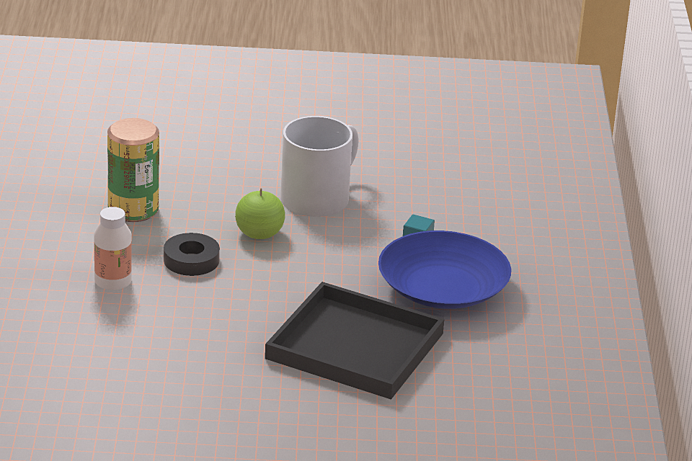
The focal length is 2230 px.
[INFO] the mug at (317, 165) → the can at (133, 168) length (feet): 0.8
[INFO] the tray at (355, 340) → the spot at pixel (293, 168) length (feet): 1.0
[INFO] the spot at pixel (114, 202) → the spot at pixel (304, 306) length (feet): 1.1
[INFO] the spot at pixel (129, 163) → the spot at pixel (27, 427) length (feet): 1.5
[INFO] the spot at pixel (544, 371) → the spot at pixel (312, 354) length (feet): 0.9
